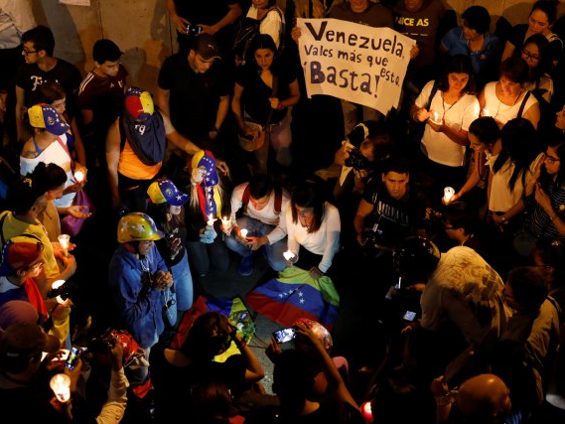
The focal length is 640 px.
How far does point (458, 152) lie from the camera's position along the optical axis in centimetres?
728

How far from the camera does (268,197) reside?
6.64 meters

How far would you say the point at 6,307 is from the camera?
4.59 metres

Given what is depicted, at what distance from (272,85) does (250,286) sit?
8.02ft

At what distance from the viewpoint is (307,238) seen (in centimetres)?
677

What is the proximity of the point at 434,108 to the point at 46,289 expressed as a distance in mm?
4526

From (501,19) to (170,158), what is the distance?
15.8 ft

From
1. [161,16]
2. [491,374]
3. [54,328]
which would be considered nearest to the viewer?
[491,374]

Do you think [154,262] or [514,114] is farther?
[514,114]

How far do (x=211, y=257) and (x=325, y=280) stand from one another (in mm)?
1295

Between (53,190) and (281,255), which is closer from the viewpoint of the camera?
(53,190)

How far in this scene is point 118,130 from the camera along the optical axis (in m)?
6.79

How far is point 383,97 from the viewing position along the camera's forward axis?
7572 mm

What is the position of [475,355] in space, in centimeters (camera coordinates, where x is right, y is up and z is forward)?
(147, -110, 485)

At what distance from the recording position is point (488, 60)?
762cm

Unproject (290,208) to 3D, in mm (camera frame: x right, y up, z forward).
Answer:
(84, 42, 6738)

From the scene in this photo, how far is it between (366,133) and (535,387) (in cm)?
338

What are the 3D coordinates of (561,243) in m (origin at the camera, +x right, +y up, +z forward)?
(2.57, -0.29, 5.83)

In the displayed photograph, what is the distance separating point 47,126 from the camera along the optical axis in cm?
631

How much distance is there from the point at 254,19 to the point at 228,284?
338cm

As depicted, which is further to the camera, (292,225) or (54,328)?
(292,225)

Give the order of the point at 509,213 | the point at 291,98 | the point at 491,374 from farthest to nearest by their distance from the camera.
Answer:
the point at 291,98 → the point at 509,213 → the point at 491,374

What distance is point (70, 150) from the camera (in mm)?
6945
